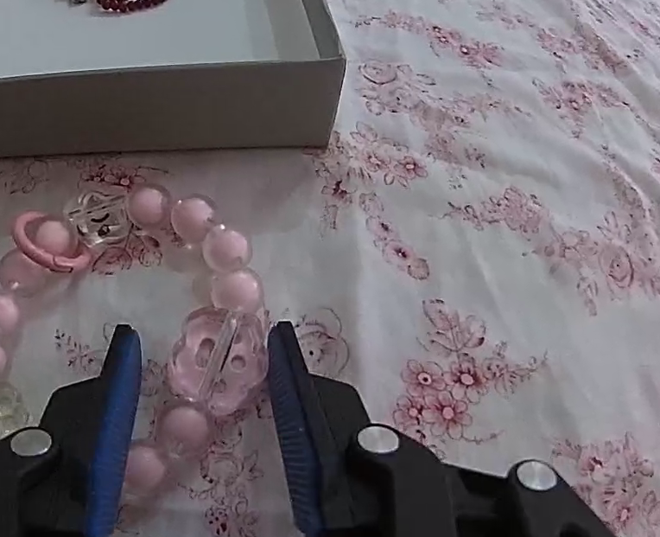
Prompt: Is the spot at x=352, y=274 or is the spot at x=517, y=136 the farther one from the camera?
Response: the spot at x=517, y=136

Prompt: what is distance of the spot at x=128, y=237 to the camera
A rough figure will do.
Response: 14 cm

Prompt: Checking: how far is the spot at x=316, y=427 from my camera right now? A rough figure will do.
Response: 8 cm

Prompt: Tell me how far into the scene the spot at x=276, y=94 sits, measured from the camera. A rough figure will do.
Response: 14 cm

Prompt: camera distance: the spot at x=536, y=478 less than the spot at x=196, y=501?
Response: yes

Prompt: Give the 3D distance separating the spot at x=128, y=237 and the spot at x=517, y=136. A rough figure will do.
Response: 14 cm

